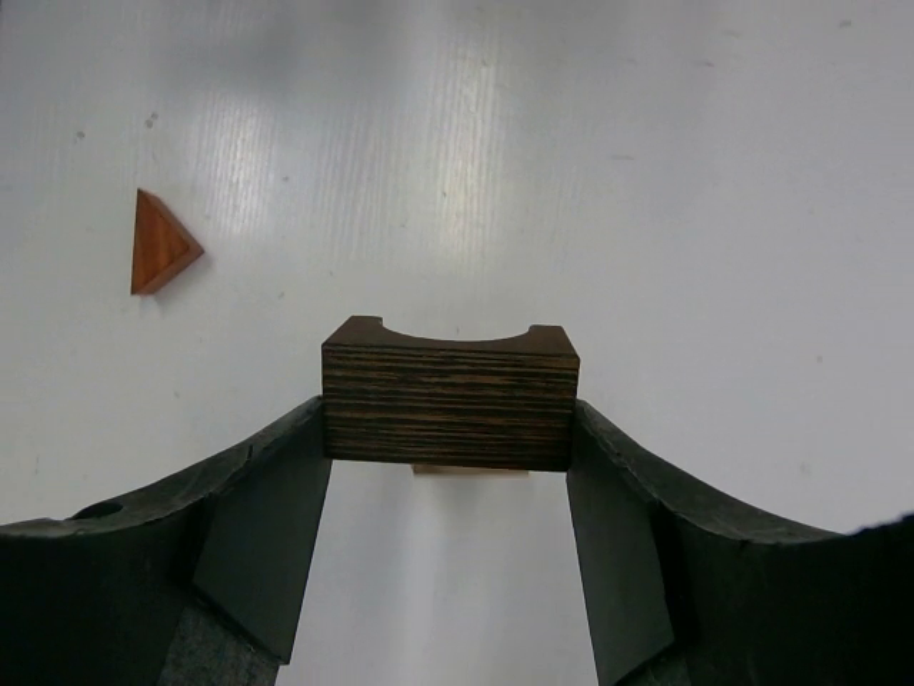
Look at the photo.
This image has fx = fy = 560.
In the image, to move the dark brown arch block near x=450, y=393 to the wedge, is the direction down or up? up
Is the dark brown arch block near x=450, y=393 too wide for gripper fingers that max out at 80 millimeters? no
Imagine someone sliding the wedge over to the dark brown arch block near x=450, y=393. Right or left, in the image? right
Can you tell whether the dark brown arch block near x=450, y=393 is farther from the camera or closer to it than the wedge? closer
